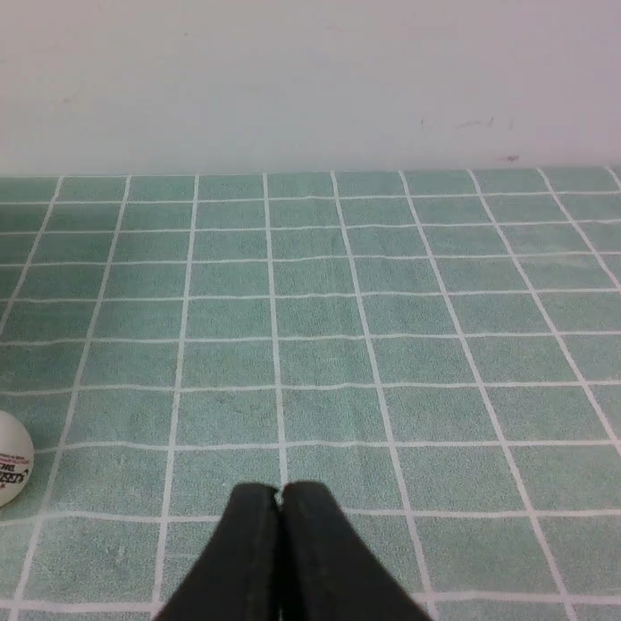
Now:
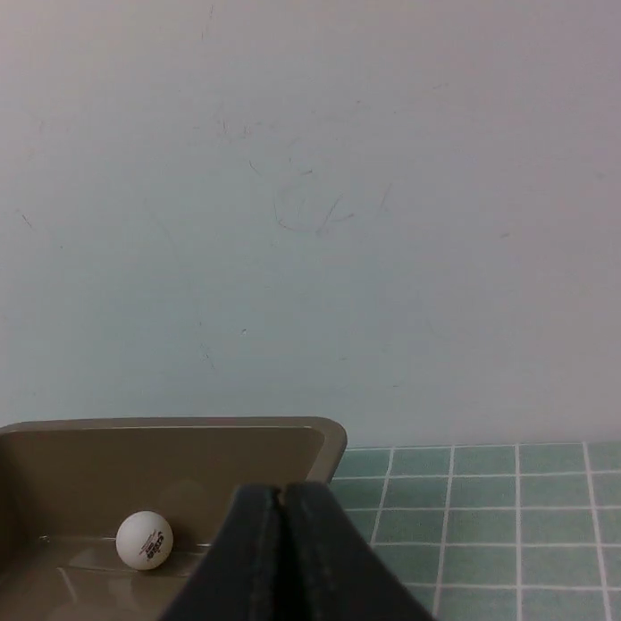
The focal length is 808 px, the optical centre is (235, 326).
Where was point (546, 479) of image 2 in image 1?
[223, 204]
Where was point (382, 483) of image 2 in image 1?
[46, 209]
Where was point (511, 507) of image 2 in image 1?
[186, 229]
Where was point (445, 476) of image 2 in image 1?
[118, 202]
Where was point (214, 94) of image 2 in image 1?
out of view
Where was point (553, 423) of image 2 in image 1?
[235, 153]
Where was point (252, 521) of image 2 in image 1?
on the gripper
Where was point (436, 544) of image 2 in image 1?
[101, 263]
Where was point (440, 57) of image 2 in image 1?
out of view
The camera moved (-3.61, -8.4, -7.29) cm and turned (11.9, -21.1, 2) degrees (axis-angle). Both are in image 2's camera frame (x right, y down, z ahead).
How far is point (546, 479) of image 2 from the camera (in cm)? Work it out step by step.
In image 1: (223, 204)
Lens distortion: small
Without the rotation = (223, 204) rotated by (-11.9, 21.1, -2) degrees = (531, 367)
Shift in y = 367 − 479 = -112 px
Pixels from centre = 367 − 326 = 41 px
Depth = (focal length × move down − pixels from centre × move ahead) / shift = (808 × (-8.4) − 41 × (-7.29)) / (-112) = (-6787.2 − (-298.89)) / (-112) = -6488.31 / (-112) = 57.9 cm
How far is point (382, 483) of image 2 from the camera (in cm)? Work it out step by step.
In image 1: (46, 209)
Lens distortion: small
Without the rotation = (46, 209) rotated by (-11.9, 21.1, -2) degrees = (348, 381)
Shift in y = 381 − 483 = -102 px
Pixels from centre = 381 − 326 = 55 px
Depth = (focal length × move down − pixels from centre × move ahead) / shift = (808 × (-8.4) − 55 × (-7.29)) / (-102) = (-6787.2 − (-400.95)) / (-102) = -6386.25 / (-102) = 62.6 cm
